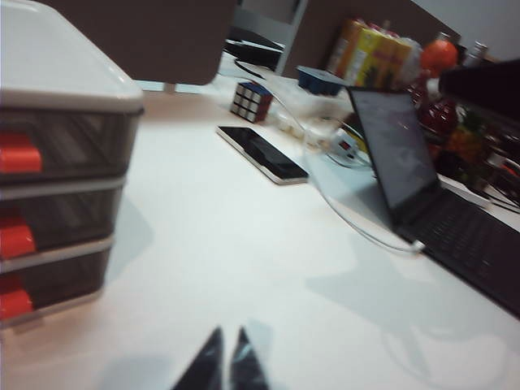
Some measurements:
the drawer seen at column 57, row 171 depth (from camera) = 19.7 centimetres
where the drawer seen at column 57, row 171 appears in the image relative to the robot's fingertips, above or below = above
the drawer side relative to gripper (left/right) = left
